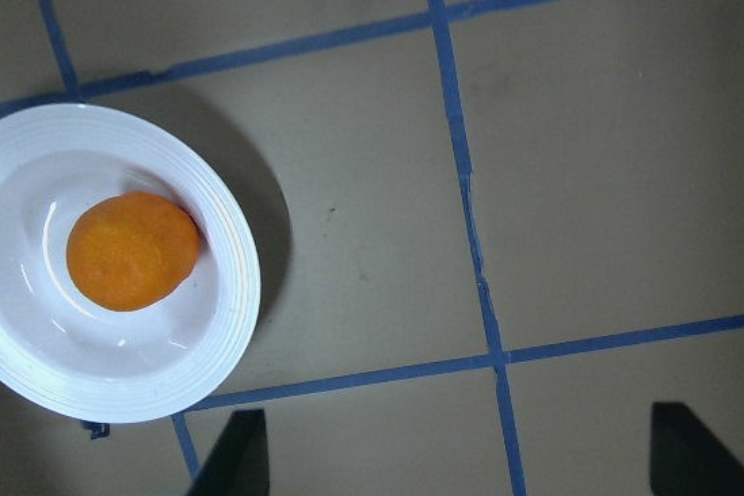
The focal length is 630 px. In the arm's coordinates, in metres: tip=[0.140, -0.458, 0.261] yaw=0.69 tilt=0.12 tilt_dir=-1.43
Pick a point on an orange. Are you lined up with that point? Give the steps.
Orange: at (136, 243)
Going straight down, the gripper lands at: (452, 200)
Error right in the image ≈ -0.185 m
Error up in the image ≈ -0.011 m
Image right, in the arm's axes = (cos(yaw), sin(yaw)) = (cos(0.69), sin(0.69)) = (0.771, 0.637)
Image up, in the arm's axes = (-sin(yaw), cos(yaw)) = (-0.637, 0.771)
Move = error right × image right + error up × image up = -0.185 × (0.771, 0.637) + (-0.011) × (-0.637, 0.771) = (-0.136, -0.126) m
Target = tip + move = (0.140, -0.458) + (-0.136, -0.126) = (0.004, -0.584) m
Distance to move = √((-0.136)² + (-0.126)²) = 0.185 m
Lined up (within 0.02 m)? 0.185 ≥ 0.02, so no
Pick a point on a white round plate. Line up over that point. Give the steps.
White round plate: at (84, 361)
Going straight down, the gripper lands at: (452, 200)
Error right in the image ≈ -0.261 m
Error up in the image ≈ -0.114 m
Image right, in the arm's axes = (cos(yaw), sin(yaw)) = (cos(0.69), sin(0.69)) = (0.771, 0.637)
Image up, in the arm's axes = (-sin(yaw), cos(yaw)) = (-0.637, 0.771)
Move = error right × image right + error up × image up = -0.261 × (0.771, 0.637) + (-0.114) × (-0.637, 0.771) = (-0.129, -0.254) m
Target = tip + move = (0.140, -0.458) + (-0.129, -0.254) = (0.011, -0.712) m
Distance to move = √((-0.129)² + (-0.254)²) = 0.285 m
Lined up before the move (within 0.02 m)? 0.285 ≥ 0.02, so no
